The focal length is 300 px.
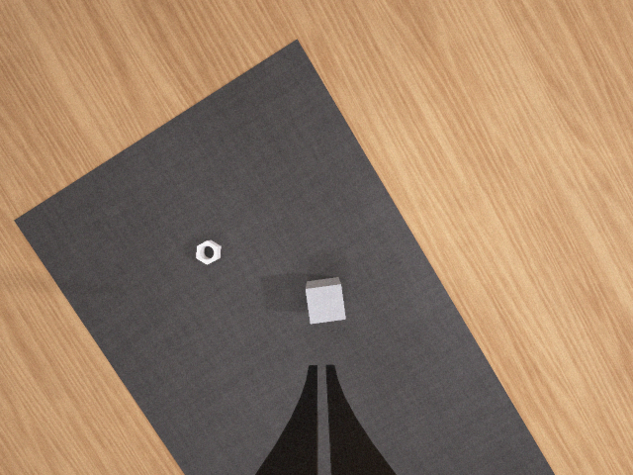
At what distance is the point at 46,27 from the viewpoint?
228 mm

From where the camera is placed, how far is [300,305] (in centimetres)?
23.9

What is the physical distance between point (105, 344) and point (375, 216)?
0.799ft

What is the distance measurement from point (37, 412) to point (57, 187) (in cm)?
18.8

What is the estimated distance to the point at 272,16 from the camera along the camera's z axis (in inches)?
8.92

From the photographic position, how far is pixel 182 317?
0.240m

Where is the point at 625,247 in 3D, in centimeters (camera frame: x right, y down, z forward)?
(24.8, 0.8, 23.7)

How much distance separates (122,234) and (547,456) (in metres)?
0.396

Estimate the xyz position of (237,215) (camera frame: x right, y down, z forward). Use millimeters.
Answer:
(-62, -18, 235)

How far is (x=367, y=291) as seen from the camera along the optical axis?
0.782ft

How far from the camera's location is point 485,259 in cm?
23.8

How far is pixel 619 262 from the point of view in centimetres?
23.7

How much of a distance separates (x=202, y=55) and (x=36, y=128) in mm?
143

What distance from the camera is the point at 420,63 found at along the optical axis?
22.8cm
